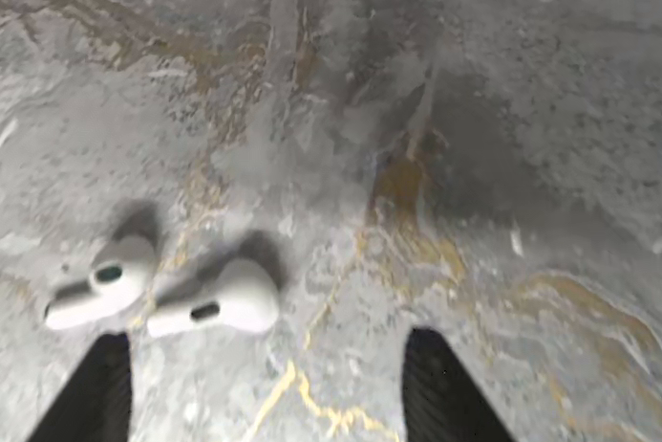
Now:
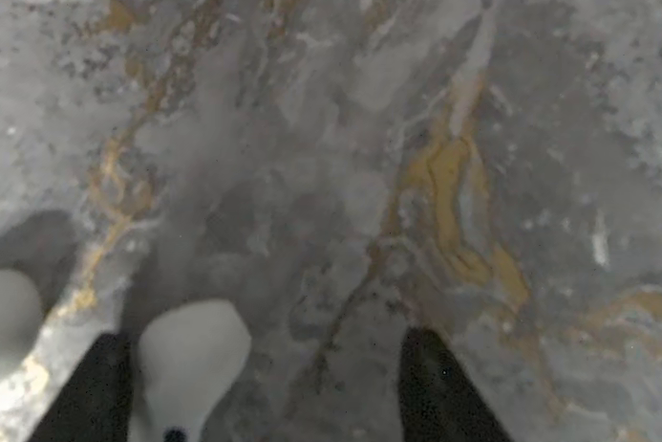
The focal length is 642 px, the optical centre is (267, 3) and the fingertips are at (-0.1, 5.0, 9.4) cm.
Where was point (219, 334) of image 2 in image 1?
[260, 289]
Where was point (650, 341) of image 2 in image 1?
[557, 311]
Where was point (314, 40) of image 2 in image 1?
[318, 99]
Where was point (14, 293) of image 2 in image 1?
[141, 252]
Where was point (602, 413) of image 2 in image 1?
[525, 362]
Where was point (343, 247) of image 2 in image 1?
[339, 232]
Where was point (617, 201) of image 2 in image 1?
[526, 209]
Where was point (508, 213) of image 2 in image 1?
[449, 214]
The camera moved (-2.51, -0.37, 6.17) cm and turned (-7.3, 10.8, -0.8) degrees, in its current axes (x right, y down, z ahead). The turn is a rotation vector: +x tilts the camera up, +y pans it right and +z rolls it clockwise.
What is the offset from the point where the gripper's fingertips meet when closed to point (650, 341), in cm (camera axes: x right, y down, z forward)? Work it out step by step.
In image 1: (557, 311)
Lens distortion: small
Corrected for the turn = (557, 311) rotated by (7.3, -10.8, 0.8) degrees = (408, 203)
Disparity in x = 408 - 650 = -242 px
Pixels from centre = 408 - 267 = 141 px
Depth = (focal length * move right - pixels from centre * move ahead) / disparity = (642 * (-2.51) - 141 * 6.17) / (-242) = (-1611.42 - 869.97) / (-242) = -2481.39 / (-242) = 10.3 cm
Right of the camera ~ 6.2 cm
Down from the camera ~ 5.0 cm
From the fingertips = (right, down, depth) - fingertips = (6.2, 5.0, 10.3) - (-0.1, 5.0, 9.4) = (6.3, 0.0, 0.9) cm
Would the fingertips close on that exact spot? no
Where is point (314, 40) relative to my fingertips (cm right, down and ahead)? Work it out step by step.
In image 1: (318, 99)
Lens distortion: small
Corrected for the turn = (318, 99) rotated by (7.3, -10.8, 0.8) degrees = (196, 16)
Disparity in x = 196 - 314 = -118 px
Pixels from centre = 196 - 267 = -71 px
Depth = (focal length * move right - pixels from centre * move ahead) / disparity = (642 * (-2.51) - (-71) * 6.17) / (-118) = (-1611.42 - (-438.07)) / (-118) = -1173.35 / (-118) = 9.9 cm
Right of the camera = (x - centre x) * depth / focal length = (314 - 267) * 9.9 / 642 = 0.7 cm
Down from the camera = (y - centre y) * depth / focal length = (40 - 3) * 9.9 / 642 = 0.6 cm
From the fingertips = (right, down, depth) - fingertips = (0.7, 0.6, 9.9) - (-0.1, 5.0, 9.4) = (0.8, -4.4, 0.5) cm
Would the fingertips close on that exact spot? no
